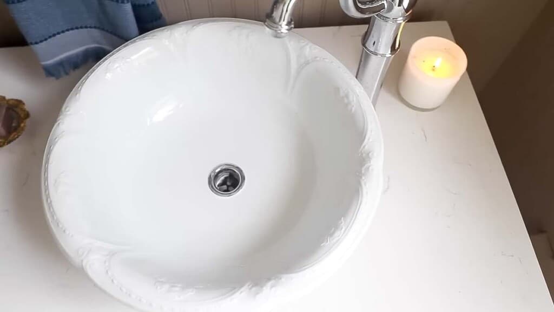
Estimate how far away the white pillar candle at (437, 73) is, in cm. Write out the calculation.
Edge pixels: (450, 40), (406, 103)
Actual span ≈ 12.1 cm
Apparent span = √((450 - 406)² + (103 - 40)²) = 77 px
Focal length ≈ 440 px
Depth = focal length × actual span / apparent span = 440 × 12.1 / 77 = 69.1 cm
